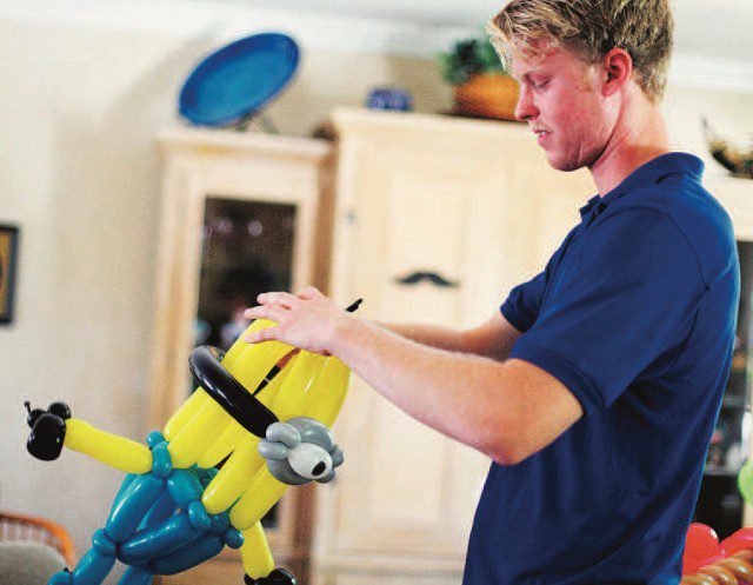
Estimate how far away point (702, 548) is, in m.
1.63
